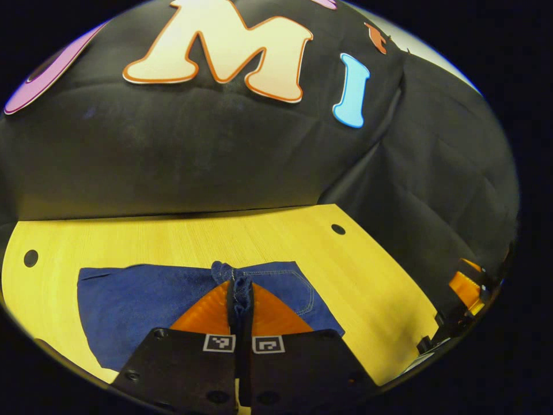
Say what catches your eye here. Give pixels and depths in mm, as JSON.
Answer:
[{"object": "yellow wooden table", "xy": [177, 242], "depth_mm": 338}]

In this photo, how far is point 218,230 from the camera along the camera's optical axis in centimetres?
41.4

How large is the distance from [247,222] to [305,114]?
33.6 centimetres

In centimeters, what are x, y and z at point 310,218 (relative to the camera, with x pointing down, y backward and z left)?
(3.8, -58.5, -10.9)

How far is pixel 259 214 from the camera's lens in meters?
0.521

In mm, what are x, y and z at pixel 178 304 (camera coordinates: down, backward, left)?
(167, -213, 141)

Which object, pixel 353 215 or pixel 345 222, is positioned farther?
pixel 353 215

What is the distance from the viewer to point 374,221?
71.8cm

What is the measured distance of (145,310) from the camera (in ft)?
0.582

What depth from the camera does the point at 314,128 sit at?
0.419m

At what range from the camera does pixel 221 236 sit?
0.401 meters

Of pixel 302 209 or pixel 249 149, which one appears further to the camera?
pixel 302 209

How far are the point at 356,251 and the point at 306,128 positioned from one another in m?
0.408

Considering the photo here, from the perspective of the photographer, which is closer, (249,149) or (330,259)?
(249,149)

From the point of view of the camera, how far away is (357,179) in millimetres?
679

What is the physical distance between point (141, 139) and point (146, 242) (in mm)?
233

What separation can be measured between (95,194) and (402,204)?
0.958 m

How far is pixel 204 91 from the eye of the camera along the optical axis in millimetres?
228
